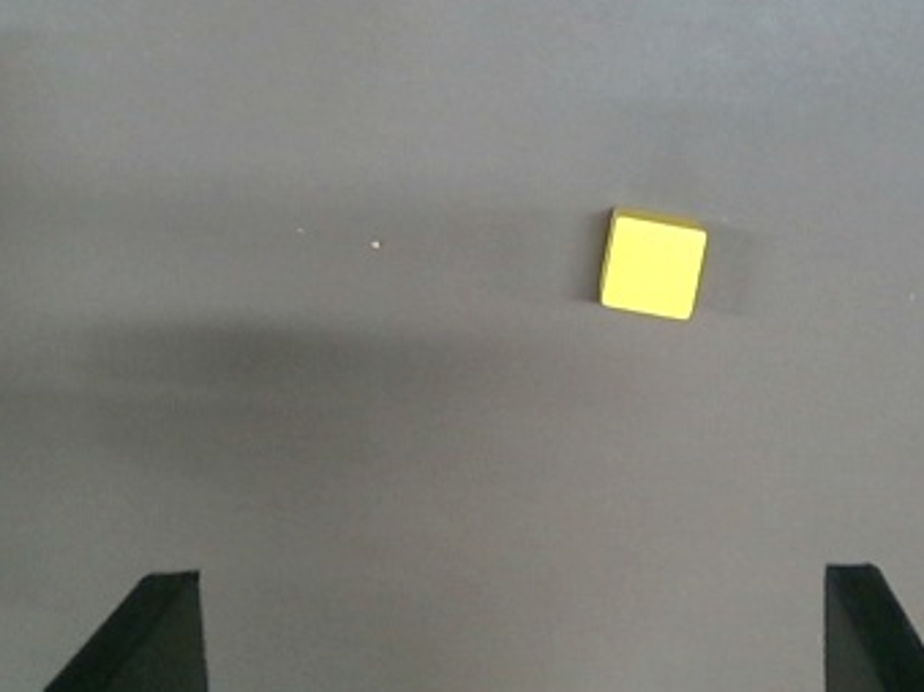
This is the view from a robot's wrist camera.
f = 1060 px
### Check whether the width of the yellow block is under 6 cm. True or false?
true

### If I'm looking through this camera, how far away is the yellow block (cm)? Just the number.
56.4

